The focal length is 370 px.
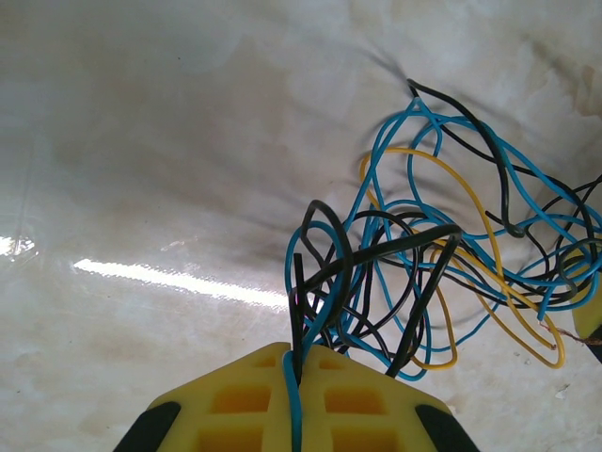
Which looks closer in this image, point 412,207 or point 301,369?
point 301,369

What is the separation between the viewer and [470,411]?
24.0 cm

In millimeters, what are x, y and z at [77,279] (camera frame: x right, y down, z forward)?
(-76, 18, 129)

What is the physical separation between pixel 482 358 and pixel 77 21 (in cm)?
25.5

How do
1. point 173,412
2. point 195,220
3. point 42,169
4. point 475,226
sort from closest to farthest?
point 173,412 < point 42,169 < point 195,220 < point 475,226

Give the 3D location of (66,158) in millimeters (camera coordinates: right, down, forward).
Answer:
(-72, -22, 116)

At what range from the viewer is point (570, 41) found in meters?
0.17

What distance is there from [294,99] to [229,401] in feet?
0.34

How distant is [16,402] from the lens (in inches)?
5.33

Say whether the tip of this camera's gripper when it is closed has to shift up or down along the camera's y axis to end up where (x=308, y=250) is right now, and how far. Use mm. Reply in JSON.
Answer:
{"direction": "up", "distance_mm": 25}

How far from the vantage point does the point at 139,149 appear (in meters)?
0.12

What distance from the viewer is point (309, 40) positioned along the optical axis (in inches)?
5.09

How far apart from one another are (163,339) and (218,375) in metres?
0.08

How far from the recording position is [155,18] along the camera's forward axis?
0.367 ft

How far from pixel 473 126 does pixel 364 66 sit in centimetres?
5.9

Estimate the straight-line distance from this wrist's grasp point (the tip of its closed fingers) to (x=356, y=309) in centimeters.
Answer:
8.4

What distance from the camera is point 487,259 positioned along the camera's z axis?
7.41 inches

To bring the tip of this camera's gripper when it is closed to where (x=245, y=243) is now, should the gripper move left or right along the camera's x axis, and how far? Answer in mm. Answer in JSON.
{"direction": "left", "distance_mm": 20}

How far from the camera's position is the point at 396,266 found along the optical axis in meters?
0.18

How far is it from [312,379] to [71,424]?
0.13 m

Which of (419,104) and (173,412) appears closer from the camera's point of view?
(173,412)

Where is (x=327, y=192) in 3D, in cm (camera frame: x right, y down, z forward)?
(1.3, -1.5, 15.1)

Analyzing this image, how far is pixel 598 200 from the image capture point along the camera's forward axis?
21.3 centimetres

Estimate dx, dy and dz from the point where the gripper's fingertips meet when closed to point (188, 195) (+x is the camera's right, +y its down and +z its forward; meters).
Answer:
(-0.039, -0.046, 0.039)

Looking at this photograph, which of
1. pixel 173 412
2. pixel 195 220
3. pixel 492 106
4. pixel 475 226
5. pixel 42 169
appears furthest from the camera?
pixel 475 226

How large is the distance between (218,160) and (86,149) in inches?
1.66

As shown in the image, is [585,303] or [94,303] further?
[585,303]
